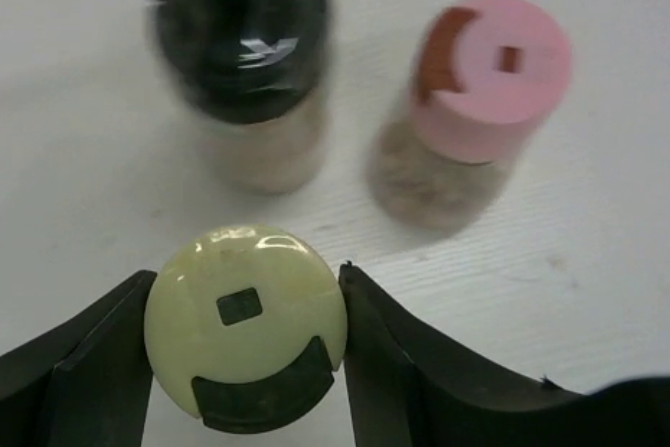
the pink-capped bottle at 493,67 observed depth = 177 millimeters
the pink-capped bottle at 493,67 width estimate = 43 millimeters
